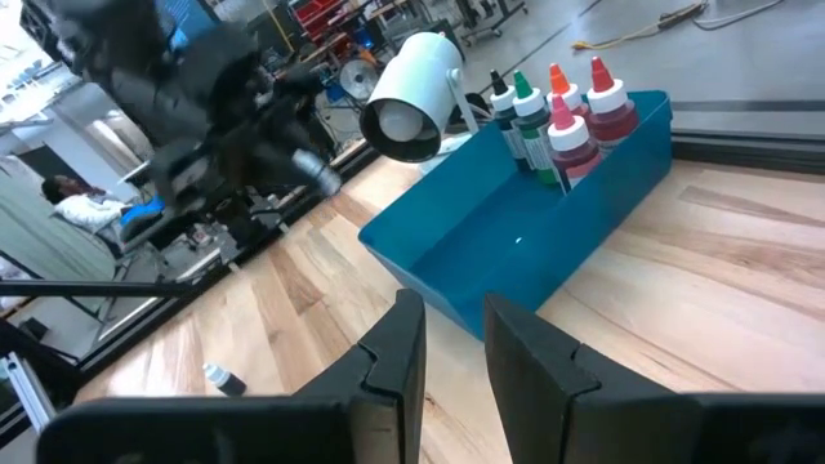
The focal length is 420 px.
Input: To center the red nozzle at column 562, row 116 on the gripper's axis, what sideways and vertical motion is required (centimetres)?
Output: Move the gripper 9.9 centimeters right and 2.9 centimeters up.
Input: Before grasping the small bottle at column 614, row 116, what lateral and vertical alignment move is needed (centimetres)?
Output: Just 14.6 centimeters right and 2.8 centimeters up.
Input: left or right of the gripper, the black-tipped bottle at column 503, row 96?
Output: Going by the photo, right.
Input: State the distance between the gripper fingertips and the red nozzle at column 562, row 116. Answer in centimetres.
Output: That's about 24.8 centimeters.
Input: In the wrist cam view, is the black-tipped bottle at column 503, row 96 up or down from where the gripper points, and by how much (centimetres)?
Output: 3.9 centimeters up.
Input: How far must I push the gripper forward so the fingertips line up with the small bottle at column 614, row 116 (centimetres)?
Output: About 24.3 centimeters along the axis.
